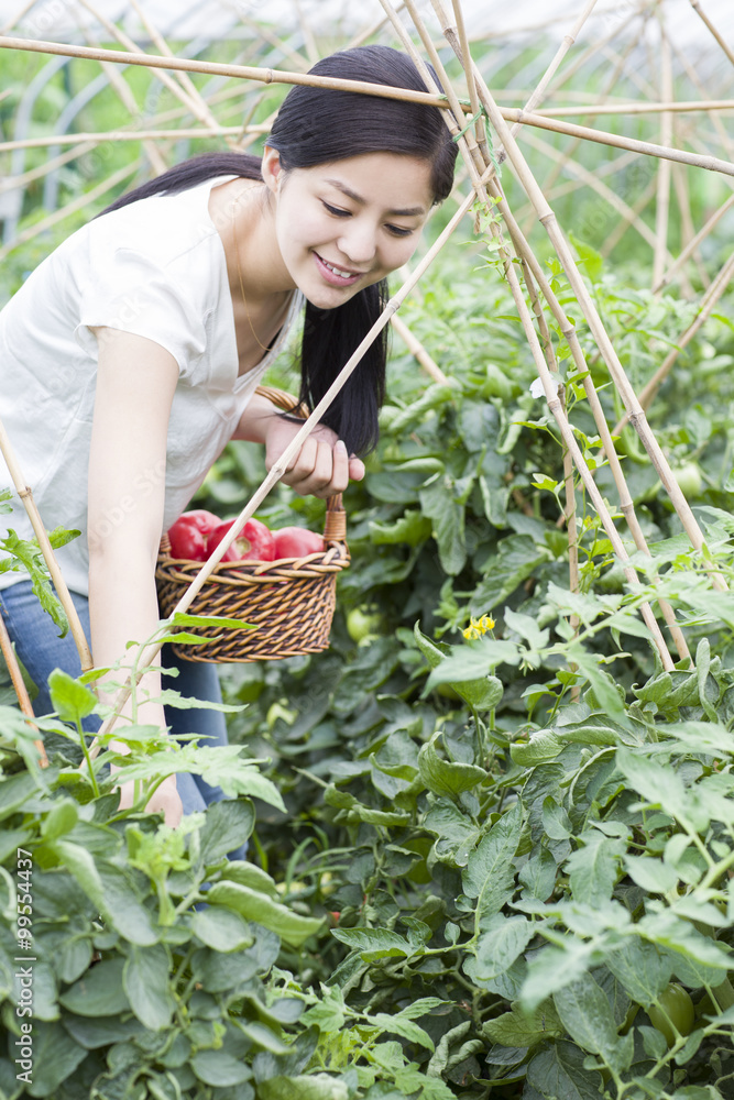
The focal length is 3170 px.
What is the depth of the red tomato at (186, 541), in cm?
410.1
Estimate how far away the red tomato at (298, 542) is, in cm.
417.1
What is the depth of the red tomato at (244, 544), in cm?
414.2
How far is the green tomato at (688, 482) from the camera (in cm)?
428.1
